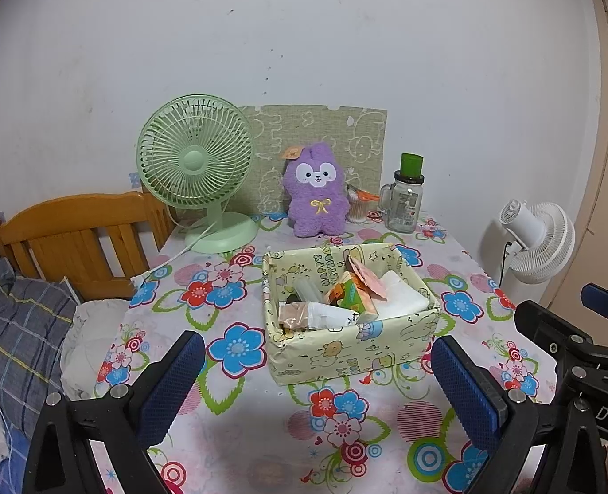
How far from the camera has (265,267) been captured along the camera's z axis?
34.7cm

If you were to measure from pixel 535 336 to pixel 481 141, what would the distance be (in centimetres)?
80.0

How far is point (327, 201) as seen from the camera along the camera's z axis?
59.3cm

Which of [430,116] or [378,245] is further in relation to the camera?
[430,116]

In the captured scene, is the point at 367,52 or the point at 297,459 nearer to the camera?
the point at 297,459

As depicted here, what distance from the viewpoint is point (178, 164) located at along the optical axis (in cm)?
41.0

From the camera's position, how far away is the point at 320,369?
280 millimetres

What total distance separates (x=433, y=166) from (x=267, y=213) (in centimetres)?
48.9

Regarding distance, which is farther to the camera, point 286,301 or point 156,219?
point 156,219

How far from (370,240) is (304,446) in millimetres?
460

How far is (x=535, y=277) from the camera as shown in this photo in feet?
2.008

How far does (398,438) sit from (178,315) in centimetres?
36.5

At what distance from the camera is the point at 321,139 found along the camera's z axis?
642 millimetres

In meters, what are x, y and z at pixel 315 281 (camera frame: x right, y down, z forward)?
(0.017, 0.052, 0.403)

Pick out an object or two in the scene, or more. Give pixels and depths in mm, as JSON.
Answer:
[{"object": "paper-wrapped box", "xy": [349, 347], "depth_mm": 266}]

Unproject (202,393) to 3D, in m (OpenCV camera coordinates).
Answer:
(-0.127, 0.179, 0.286)

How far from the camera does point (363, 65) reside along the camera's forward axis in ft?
1.800

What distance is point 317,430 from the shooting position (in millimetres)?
250
